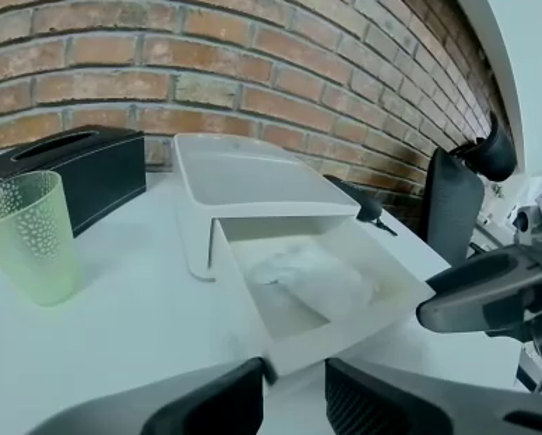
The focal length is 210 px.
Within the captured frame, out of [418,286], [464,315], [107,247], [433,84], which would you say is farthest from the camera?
[433,84]

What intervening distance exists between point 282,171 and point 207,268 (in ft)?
0.533

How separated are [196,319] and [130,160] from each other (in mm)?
236

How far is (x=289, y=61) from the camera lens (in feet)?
1.246

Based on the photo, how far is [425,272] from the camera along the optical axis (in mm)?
315

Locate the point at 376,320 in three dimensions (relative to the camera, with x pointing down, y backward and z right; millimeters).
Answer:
(60, -105, 62)

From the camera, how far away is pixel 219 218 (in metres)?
0.167

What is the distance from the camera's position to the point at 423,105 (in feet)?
1.858

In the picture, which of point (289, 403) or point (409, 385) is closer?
point (409, 385)

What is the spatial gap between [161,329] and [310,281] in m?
0.130

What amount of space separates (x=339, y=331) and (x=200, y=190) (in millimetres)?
156

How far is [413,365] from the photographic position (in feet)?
0.506

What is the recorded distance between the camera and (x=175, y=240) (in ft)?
0.788

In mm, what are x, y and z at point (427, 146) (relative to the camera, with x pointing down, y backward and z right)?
(-296, -685, 588)

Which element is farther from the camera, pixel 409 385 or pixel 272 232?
pixel 272 232

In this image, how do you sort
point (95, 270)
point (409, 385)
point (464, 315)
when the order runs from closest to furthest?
point (409, 385)
point (464, 315)
point (95, 270)

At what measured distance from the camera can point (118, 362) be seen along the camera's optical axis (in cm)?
11.3

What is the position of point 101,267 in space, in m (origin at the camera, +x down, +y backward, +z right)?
(0.043, -0.180, -0.173)

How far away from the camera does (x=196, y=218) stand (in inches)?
6.54

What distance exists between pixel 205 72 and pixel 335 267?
1.251ft

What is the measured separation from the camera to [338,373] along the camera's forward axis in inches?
2.77

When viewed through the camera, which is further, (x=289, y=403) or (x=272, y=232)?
(x=272, y=232)

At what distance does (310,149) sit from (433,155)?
1.069 feet
